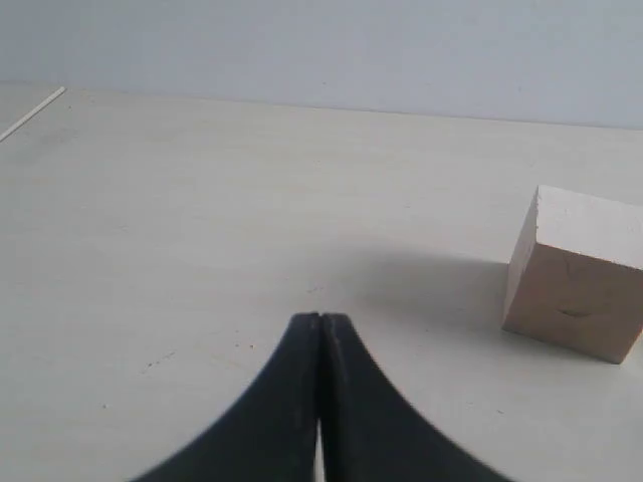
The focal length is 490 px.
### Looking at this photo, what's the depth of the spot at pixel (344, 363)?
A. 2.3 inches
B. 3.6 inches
B. 3.6 inches

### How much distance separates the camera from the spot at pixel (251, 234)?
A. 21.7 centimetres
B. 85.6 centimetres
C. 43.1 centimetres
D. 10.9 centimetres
C. 43.1 centimetres

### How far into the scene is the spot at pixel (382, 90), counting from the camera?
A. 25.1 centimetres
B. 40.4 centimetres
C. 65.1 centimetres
C. 65.1 centimetres

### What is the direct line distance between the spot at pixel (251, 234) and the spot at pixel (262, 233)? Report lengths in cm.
1.0 centimetres

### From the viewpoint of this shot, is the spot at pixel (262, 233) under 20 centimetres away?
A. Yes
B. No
B. No

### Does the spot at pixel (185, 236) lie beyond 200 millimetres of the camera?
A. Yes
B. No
A. Yes

